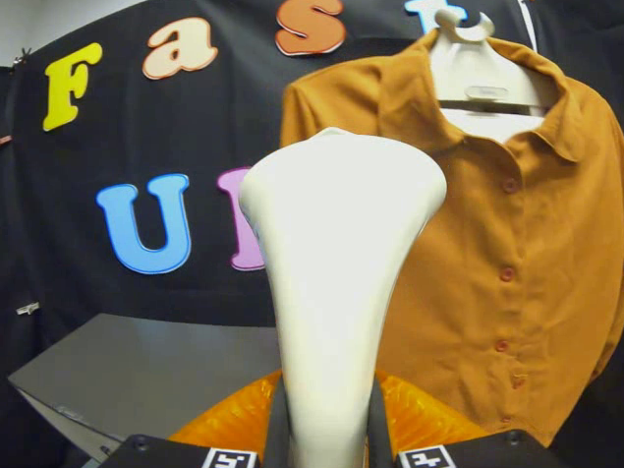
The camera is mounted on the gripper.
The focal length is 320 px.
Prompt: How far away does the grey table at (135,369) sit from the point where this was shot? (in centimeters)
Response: ~40.6 cm

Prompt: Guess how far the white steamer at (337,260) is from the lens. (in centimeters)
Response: ~12.0 cm

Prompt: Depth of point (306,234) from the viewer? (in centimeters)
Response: ~12.4 cm

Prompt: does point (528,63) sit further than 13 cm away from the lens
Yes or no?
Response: yes

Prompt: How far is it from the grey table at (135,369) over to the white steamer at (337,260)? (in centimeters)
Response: ~46.7 cm

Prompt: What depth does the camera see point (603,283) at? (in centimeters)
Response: ~24.2 cm

